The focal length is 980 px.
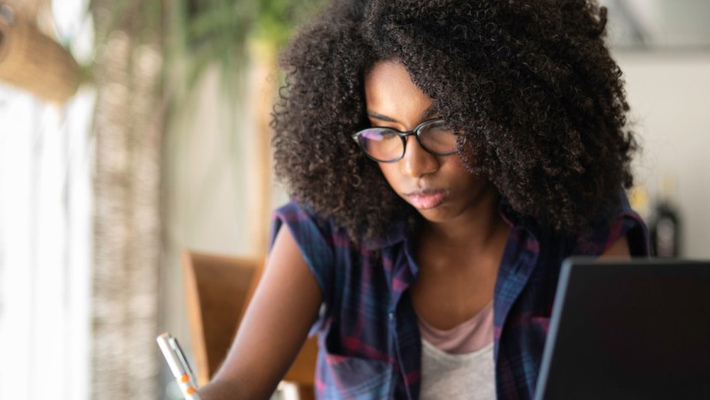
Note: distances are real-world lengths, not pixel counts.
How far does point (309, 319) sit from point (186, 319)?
170 cm

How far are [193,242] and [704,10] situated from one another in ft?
13.9

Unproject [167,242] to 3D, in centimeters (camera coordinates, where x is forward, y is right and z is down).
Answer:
(284, -55, 13)

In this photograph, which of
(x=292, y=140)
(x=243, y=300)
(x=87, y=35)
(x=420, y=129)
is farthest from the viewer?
(x=87, y=35)

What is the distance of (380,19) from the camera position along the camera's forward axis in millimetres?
1130

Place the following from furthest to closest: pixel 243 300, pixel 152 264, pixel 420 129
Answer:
pixel 152 264
pixel 243 300
pixel 420 129

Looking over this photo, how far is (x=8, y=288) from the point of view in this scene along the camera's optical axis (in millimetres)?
2156

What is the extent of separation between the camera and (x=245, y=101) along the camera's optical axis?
298 cm

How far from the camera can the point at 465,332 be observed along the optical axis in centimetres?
126

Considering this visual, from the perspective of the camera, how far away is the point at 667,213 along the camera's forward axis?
3048mm

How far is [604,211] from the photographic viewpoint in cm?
125

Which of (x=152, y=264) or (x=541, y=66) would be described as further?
(x=152, y=264)

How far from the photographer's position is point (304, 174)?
1284mm

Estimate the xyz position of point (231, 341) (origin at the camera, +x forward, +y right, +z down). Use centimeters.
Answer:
(153, -19, 22)

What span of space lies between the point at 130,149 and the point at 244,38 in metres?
0.50

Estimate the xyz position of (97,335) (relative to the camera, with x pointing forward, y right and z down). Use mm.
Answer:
(2338, -624, 328)

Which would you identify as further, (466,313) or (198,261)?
(198,261)

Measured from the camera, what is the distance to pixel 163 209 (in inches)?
114

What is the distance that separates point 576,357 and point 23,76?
4.34ft

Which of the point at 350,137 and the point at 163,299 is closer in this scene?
the point at 350,137

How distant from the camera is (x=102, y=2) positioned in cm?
233

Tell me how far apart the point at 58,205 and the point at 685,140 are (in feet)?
6.47

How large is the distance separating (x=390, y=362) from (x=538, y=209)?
0.89ft
